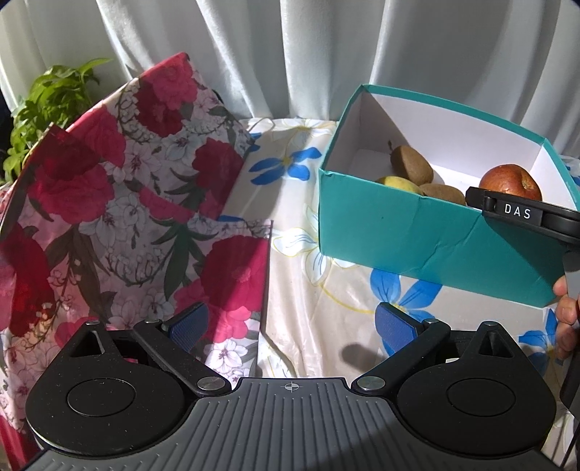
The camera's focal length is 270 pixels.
Estimate how far from the lens the spot at pixel [440, 338] is. No need to be exact.
=> around 3 in
Roughly how far is the spot at pixel [393, 270] from the spot at pixel [330, 115] in the actual scene? No need to be exact.
=> around 12 in
So how far is the spot at pixel [369, 252] from the spot at pixel [496, 298]? No need to be exact.
=> around 6 in
How far away does the spot at pixel [369, 252] sit from the point where this was shot? No need to be exact.
=> around 10 in
closest to cam between the spot at pixel [393, 270] and the spot at pixel [253, 165]?
=> the spot at pixel [393, 270]
What's the distance to the spot at pixel [186, 255] from the camera position? No need to be exact.
=> around 11 in
